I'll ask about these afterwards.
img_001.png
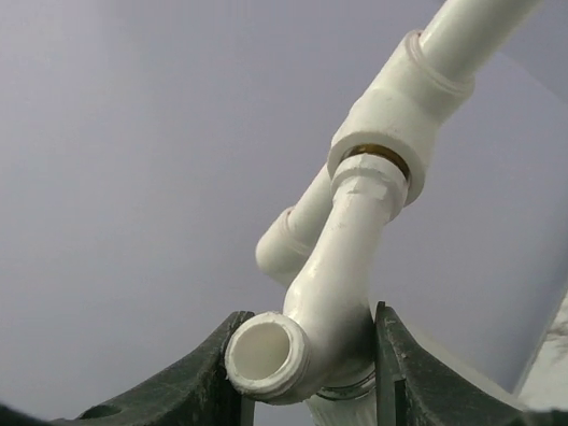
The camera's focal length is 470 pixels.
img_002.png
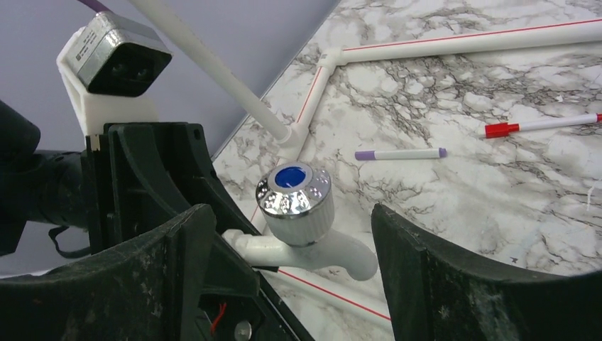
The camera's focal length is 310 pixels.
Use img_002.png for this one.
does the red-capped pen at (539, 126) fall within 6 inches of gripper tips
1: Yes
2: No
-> 2: No
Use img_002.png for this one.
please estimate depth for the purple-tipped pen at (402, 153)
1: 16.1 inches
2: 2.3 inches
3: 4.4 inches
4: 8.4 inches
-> 1: 16.1 inches
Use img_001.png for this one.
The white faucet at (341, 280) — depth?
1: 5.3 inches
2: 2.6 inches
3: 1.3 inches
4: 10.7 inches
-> 1: 5.3 inches
